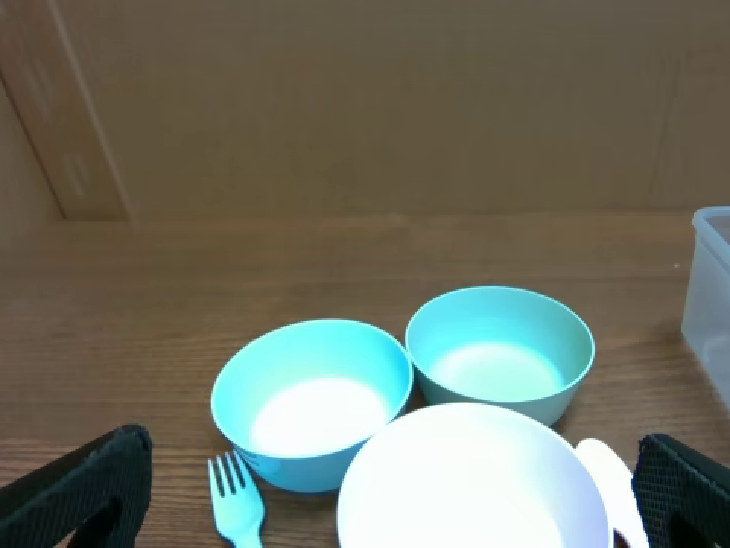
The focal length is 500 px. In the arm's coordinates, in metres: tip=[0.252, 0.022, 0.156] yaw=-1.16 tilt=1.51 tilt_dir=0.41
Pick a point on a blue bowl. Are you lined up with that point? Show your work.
Blue bowl: pixel (312, 387)
Spot straight below the gripper: below the picture
Error right in the picture ~ -0.066 m
Error up in the picture ~ 0.196 m
Picture right, in the arm's axes = (cos(yaw), sin(yaw)) = (cos(-1.16), sin(-1.16)) = (0.399, -0.917)
Picture up, in the arm's axes = (-sin(yaw), cos(yaw)) = (0.917, 0.399)
Move = error right * picture right + error up * picture up = -0.066 * (0.399, -0.917) + 0.196 * (0.917, 0.399) = (0.153, 0.139) m
Target = tip + move = (0.252, 0.022) + (0.153, 0.139) = (0.405, 0.161) m
Distance to move = sqrt(0.153**2 + 0.139**2) = 0.207 m
Lined up (within 0.02 m)? 0.207 >= 0.02, so no
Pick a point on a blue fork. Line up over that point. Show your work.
Blue fork: pixel (238, 504)
Spot straight below the gripper: below the picture
Error right in the picture ~ -0.094 m
Error up in the picture ~ 0.105 m
Picture right, in the arm's axes = (cos(yaw), sin(yaw)) = (cos(-1.16), sin(-1.16)) = (0.399, -0.917)
Picture up, in the arm's axes = (-sin(yaw), cos(yaw)) = (0.917, 0.399)
Move = error right * picture right + error up * picture up = -0.094 * (0.399, -0.917) + 0.105 * (0.917, 0.399) = (0.059, 0.128) m
Target = tip + move = (0.252, 0.022) + (0.059, 0.128) = (0.311, 0.150) m
Distance to move = sqrt(0.059**2 + 0.128**2) = 0.141 m
Lined up before the move (within 0.02 m)? 0.141 >= 0.02, so no
